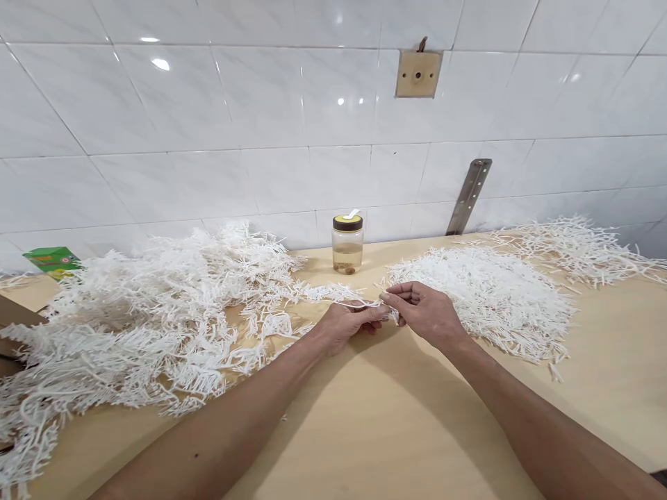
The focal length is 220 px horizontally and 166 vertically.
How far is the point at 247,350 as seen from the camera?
1.118 ft

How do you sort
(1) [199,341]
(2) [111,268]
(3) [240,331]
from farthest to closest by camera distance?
1. (2) [111,268]
2. (3) [240,331]
3. (1) [199,341]

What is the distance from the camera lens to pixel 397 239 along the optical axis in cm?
73.0

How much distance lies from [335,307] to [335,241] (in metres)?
0.204

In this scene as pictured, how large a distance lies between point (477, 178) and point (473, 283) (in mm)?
408

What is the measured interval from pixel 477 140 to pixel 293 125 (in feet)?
1.469

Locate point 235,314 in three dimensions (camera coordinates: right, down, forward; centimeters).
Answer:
(-19.6, 17.1, 43.6)

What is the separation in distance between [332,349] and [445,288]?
26.6 centimetres

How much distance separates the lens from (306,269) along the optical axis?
0.568 metres

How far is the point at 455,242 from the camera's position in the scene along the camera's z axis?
680 millimetres

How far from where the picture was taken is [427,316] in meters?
0.303

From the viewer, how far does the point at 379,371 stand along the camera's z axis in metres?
0.323

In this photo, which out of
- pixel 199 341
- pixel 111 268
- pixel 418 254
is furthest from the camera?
pixel 418 254

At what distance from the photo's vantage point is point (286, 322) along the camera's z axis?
1.286 ft

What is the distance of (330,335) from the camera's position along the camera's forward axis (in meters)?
0.311

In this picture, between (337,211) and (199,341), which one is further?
(337,211)

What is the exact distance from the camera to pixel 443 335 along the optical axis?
280 millimetres

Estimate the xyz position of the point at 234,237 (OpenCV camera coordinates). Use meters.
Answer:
(-0.240, -0.041, 0.530)

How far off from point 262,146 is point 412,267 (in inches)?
19.60

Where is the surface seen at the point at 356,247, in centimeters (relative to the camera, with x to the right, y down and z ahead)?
(5.3, -0.7, 51.2)

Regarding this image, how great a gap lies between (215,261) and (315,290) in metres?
0.222

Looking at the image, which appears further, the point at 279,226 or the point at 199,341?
the point at 279,226

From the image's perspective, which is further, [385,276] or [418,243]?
[418,243]
